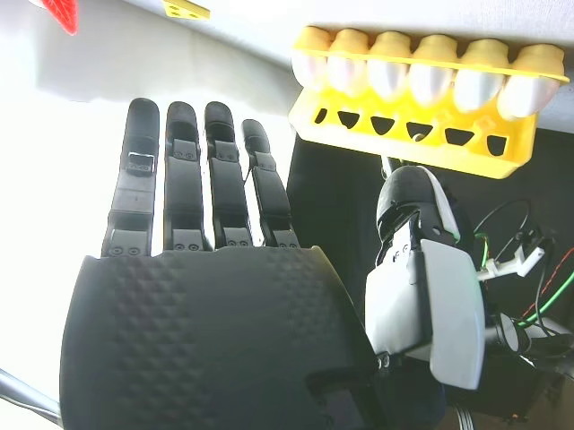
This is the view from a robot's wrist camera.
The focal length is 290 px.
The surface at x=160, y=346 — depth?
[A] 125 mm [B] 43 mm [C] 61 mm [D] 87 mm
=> [C] 61 mm
